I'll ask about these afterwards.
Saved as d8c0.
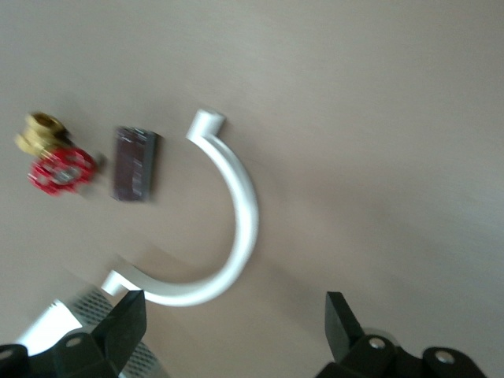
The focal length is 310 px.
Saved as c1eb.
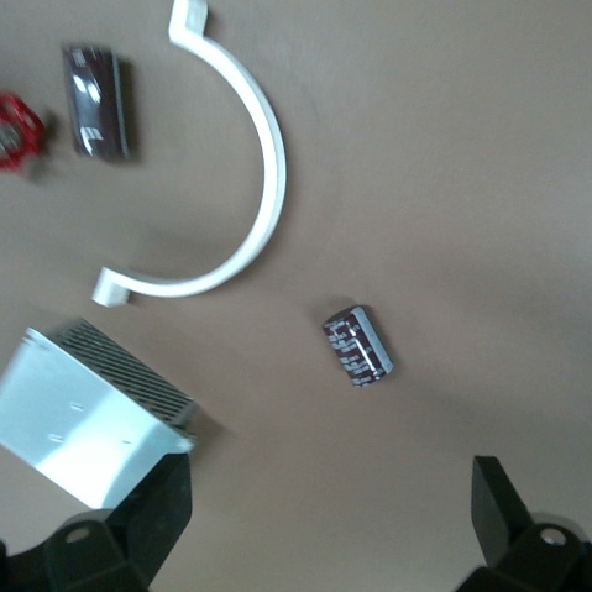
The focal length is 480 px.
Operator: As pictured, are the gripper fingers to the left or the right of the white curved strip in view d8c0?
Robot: Right
